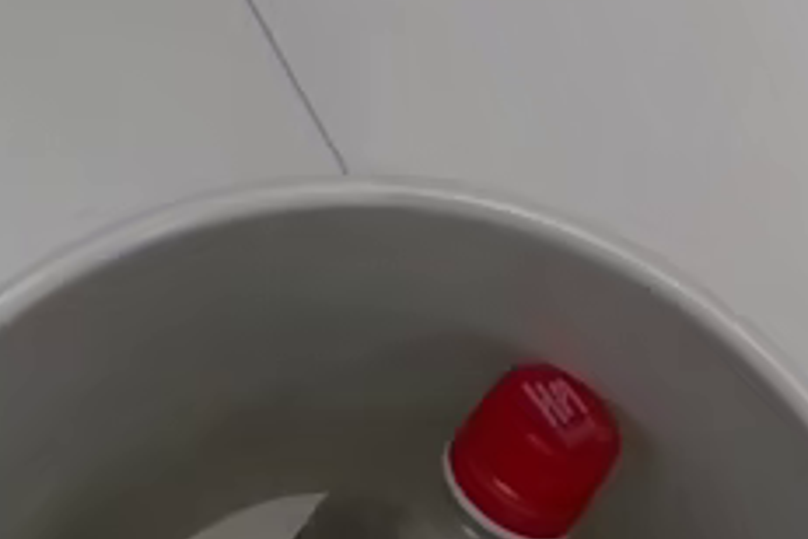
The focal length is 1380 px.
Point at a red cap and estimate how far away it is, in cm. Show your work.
Pixel: (529, 453)
Endpoints: (486, 522), (579, 382)
Size in the image = sqrt((579 - 486)**2 + (522 - 382)**2) = 168 px
Real size ~ 3.6 cm
Distance = focal length * real size / size in the image = 1380 * 3.6 / 168 = 29.6 cm
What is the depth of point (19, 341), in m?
0.253
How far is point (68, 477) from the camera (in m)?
0.317
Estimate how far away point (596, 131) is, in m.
0.503
